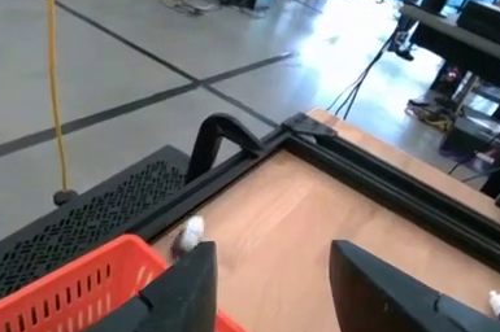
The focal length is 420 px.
Along the image's vertical axis, the orange bin at (62,302) is displaced from the black frame rail at (301,138) in this direction: down.
The orange bin at (62,302) sits, compared with the black frame rail at (301,138), to the left in the photo.
toward the black frame rail at (301,138), the camera-relative depth direction for the orange bin at (62,302): farther
